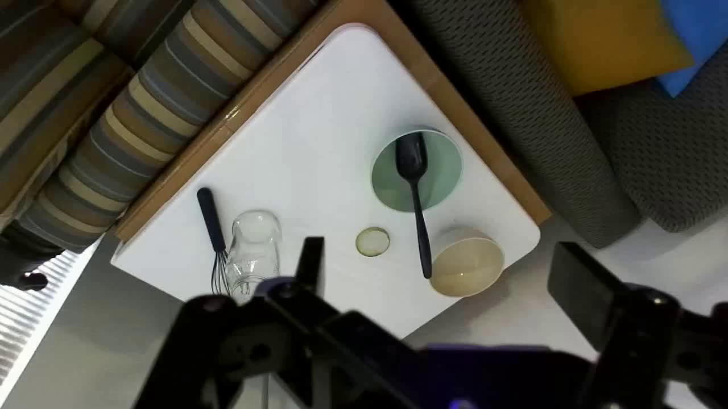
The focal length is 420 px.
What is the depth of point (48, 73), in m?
0.645
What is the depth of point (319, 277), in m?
0.131
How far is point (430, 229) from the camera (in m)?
0.811
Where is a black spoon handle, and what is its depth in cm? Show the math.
Pixel: (423, 239)
Edges: (416, 182), (428, 279)
Apparent size = sqrt((428 - 416)**2 + (279 - 182)**2) = 98 px
Real size ~ 16.1 cm
Distance = focal length * real size / apparent size = 420 * 16.1 / 98 = 69.0 cm
